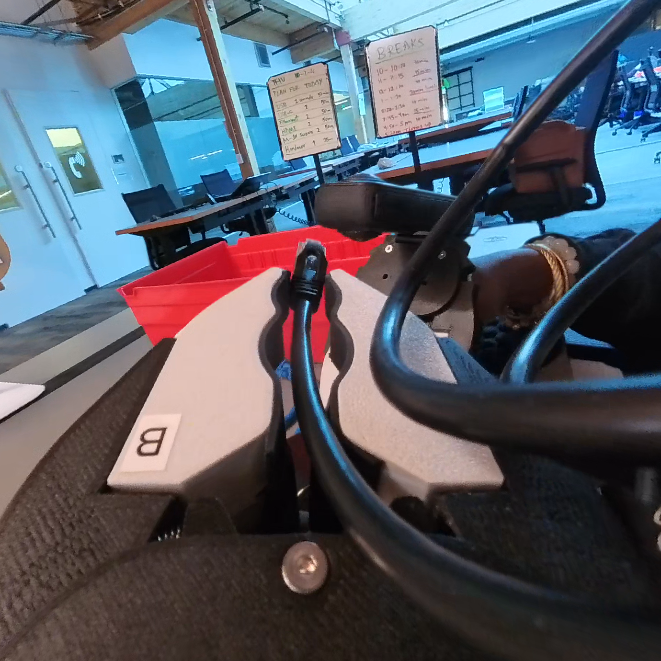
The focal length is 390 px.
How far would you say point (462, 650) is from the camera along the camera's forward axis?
4.6cm

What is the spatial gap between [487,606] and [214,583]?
3.3 centimetres

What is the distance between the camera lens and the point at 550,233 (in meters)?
0.305

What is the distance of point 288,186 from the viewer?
132.66 inches

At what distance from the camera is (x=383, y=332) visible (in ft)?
0.297

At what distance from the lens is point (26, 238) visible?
4.083 meters

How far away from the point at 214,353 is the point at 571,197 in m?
2.133

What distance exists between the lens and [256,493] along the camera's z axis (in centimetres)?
7.4

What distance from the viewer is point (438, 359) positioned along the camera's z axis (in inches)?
3.54

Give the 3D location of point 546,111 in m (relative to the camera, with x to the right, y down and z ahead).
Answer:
(0.058, -0.059, 0.103)

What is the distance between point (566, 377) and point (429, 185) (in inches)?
60.03

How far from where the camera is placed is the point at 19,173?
13.104 ft

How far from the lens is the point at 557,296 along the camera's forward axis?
0.289 meters

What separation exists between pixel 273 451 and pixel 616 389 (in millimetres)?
52

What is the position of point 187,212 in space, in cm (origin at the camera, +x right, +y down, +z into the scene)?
(-104.4, -86.0, 267.1)

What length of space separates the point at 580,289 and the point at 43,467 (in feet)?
0.466

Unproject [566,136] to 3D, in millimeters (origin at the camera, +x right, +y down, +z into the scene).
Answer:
(1014, -850, 1670)

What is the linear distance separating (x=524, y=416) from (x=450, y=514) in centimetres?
2.2
